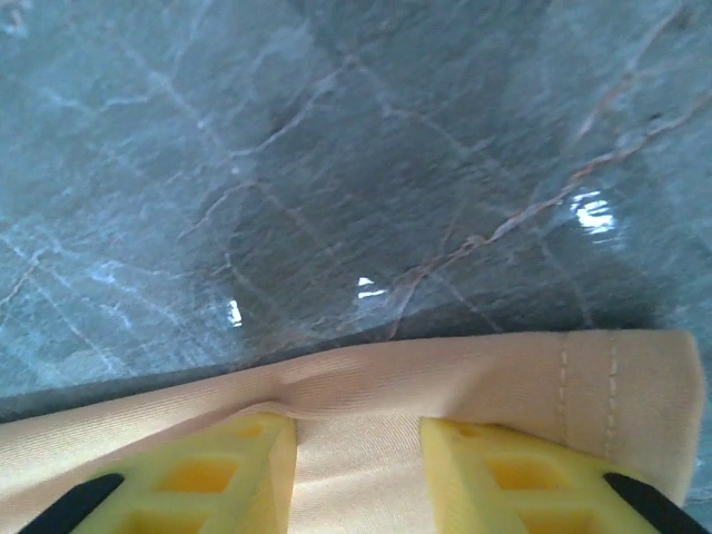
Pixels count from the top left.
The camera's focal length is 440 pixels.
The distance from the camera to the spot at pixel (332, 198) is 6.5 centimetres.
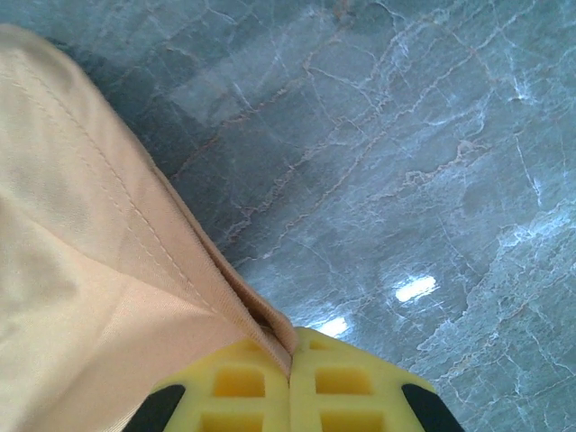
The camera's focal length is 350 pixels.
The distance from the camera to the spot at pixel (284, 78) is 12.8 centimetres.
